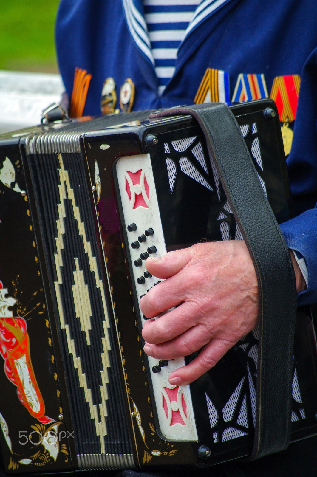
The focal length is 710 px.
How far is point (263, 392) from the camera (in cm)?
59.0
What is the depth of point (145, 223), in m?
0.587
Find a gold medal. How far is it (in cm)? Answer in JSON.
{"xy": [286, 104], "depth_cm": 68.0}
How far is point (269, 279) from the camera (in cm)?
57.1
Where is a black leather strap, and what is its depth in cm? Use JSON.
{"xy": [265, 270], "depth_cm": 56.9}
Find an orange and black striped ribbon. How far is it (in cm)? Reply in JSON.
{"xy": [79, 92], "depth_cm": 88.1}
